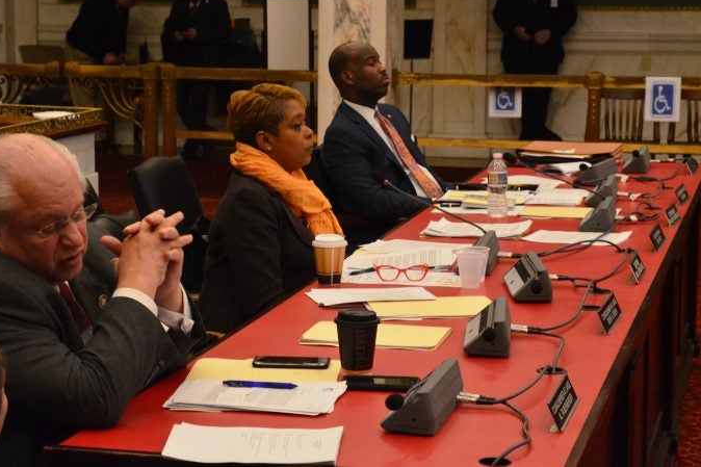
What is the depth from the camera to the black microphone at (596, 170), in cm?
591.0
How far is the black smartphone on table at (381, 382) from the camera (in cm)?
275.8
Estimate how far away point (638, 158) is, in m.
6.33
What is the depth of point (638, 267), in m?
3.92
